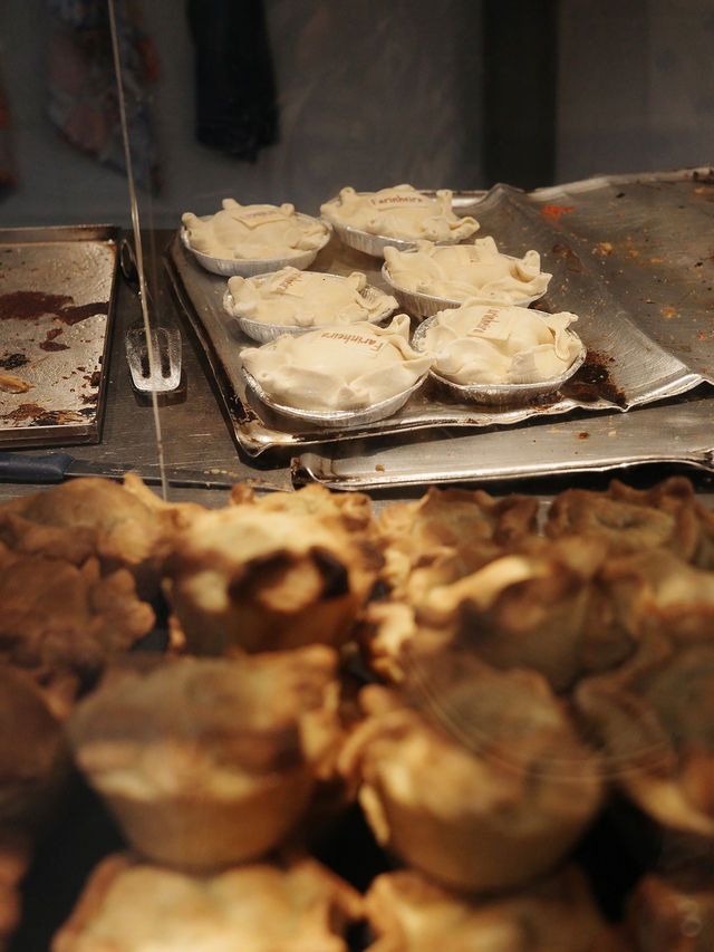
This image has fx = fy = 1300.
distance the foil pie dish at column 336, row 414 and the metal tongs at column 160, row 340
I need it in cm. Spell it out.
Seventeen centimetres.
How far does the surface at column 403, row 46 sit from the golden brown pastry at column 211, row 750, in cm? Spell it out.
Fifty-six centimetres.
Is the golden brown pastry at column 211, row 750 less than 100 centimetres from the camera?
Yes.
how far away is the surface at column 192, row 130 from the surface at column 485, row 679
I need it in cm. Spell it out.
Forty-four centimetres.
